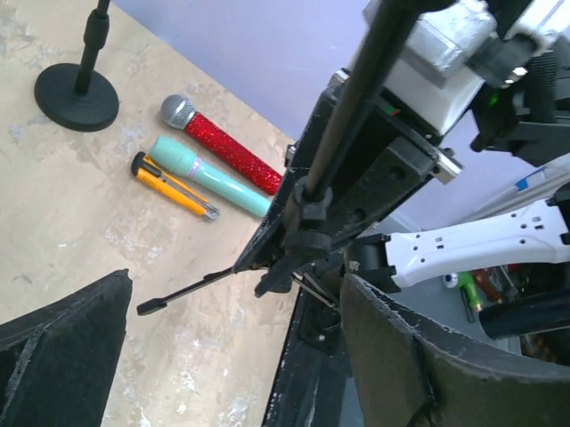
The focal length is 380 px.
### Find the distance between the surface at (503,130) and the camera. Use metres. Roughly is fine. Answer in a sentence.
Looking through the camera, the surface at (503,130) is about 0.25 m away.

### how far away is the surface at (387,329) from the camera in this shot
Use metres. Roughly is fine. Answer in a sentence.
The estimated depth of the surface at (387,329) from the camera is 0.10 m.

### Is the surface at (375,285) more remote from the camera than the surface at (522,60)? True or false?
true

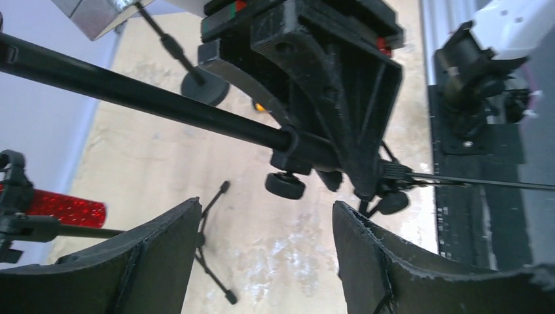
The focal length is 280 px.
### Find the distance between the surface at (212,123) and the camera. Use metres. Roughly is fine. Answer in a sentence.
Looking through the camera, the surface at (212,123) is about 0.11 m away.

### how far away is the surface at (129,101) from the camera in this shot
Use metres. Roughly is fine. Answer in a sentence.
The estimated depth of the surface at (129,101) from the camera is 0.10 m.

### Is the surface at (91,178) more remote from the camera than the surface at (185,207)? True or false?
true

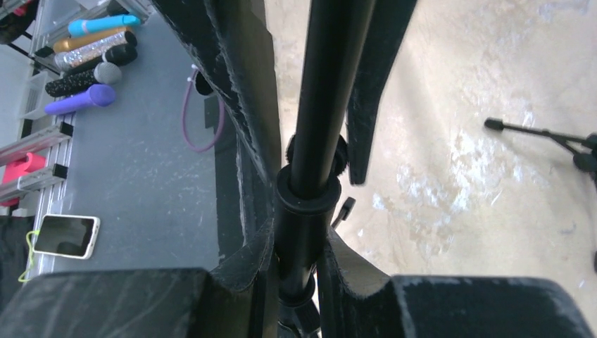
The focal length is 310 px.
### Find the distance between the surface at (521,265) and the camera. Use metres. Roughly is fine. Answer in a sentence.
Looking through the camera, the surface at (521,265) is about 0.34 m away.

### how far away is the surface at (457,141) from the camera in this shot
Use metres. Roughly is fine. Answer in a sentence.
The estimated depth of the surface at (457,141) from the camera is 0.40 m.

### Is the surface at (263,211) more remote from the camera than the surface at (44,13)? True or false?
false

